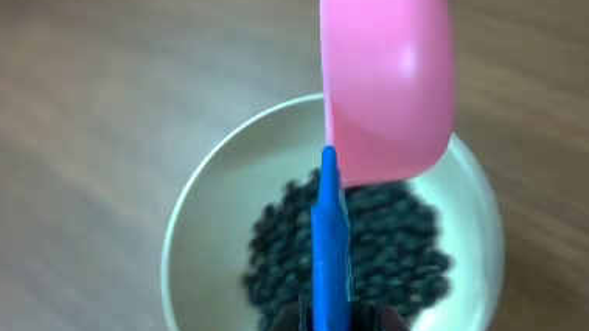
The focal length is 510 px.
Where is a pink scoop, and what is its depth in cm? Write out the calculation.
Pixel: (387, 62)
Edges: (322, 66), (452, 58)
Apparent size = √((452 - 322)² + (66 - 58)²) = 130 px
Physical size ≈ 3.3 cm
Depth = focal length · physical size / apparent size = 510 · 3.3 / 130 = 12.9 cm
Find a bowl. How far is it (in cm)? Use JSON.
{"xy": [266, 154], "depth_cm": 30.4}
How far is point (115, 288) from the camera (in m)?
0.375
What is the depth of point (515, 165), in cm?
34.5
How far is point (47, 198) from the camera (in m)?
0.428
